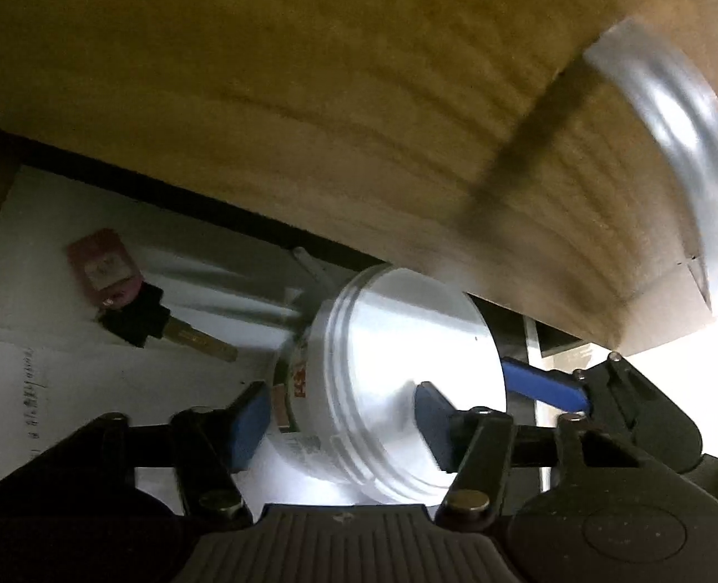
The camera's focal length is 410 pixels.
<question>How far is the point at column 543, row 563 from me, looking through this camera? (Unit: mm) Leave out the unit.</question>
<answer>46</answer>
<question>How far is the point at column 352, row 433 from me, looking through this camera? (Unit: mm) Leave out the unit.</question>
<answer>149</answer>
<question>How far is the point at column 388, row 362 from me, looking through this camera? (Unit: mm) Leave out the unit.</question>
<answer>172</answer>
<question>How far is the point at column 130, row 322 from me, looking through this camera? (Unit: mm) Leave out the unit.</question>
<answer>187</answer>
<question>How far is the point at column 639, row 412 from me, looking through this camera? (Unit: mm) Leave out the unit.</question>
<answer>190</answer>
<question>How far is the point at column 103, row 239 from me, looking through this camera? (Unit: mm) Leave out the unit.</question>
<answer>189</answer>
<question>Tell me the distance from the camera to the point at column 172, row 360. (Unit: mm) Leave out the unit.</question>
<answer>201</answer>
